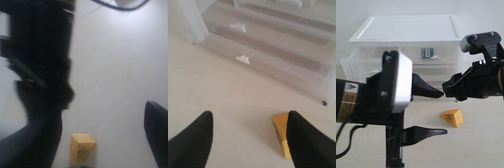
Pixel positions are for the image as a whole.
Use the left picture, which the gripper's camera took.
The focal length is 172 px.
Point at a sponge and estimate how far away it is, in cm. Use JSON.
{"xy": [80, 148], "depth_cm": 34.3}
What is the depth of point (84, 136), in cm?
38.2
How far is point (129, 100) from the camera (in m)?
0.394
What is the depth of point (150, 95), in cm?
37.4
